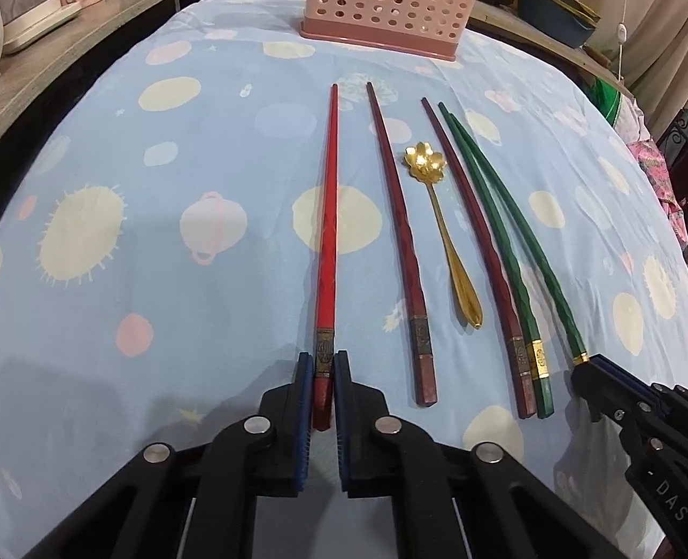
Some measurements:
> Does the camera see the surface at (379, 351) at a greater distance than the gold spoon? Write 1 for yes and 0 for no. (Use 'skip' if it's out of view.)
0
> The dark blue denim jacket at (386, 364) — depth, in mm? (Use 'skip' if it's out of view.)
skip
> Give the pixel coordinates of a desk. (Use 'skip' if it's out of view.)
(108, 261)
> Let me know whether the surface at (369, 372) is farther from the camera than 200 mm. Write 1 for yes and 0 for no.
0
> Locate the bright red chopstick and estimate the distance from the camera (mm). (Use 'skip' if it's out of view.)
(329, 228), 160 mm
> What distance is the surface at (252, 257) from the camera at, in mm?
148 mm
